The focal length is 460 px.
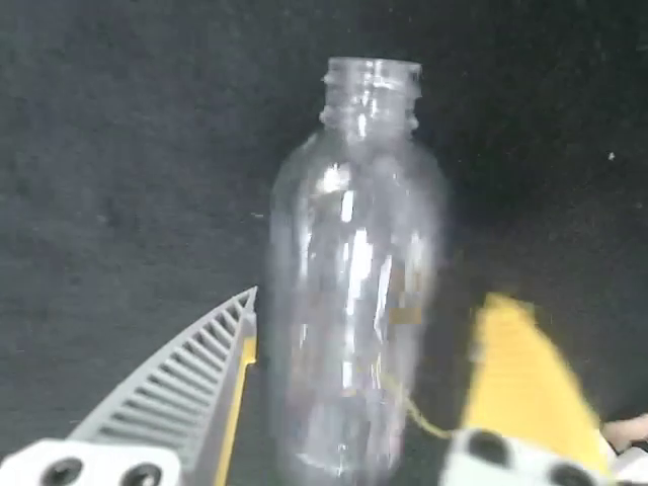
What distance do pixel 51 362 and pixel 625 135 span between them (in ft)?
0.647

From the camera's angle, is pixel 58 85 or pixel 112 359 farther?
pixel 112 359

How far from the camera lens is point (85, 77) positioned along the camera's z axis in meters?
0.120

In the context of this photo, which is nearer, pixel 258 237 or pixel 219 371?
pixel 219 371

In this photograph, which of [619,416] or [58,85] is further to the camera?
[619,416]

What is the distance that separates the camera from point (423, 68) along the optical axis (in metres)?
0.120

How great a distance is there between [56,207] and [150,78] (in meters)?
0.049

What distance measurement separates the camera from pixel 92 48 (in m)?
0.117

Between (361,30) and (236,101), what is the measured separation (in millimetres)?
37

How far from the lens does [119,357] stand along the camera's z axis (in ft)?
0.532

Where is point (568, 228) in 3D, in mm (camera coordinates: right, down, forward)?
(79, -3, 142)

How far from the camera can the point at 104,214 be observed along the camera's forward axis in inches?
5.40

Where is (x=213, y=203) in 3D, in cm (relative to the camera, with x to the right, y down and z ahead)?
(-2.9, -1.0, 13.6)

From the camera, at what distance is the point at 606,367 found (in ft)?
0.549

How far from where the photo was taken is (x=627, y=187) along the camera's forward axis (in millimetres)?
137

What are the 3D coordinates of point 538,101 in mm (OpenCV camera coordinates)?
(61, -37, 125)

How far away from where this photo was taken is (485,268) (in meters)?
0.148

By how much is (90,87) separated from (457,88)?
0.097 meters

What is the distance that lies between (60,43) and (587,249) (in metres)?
0.162

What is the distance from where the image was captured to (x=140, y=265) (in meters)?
0.145

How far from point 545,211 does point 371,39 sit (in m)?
0.073
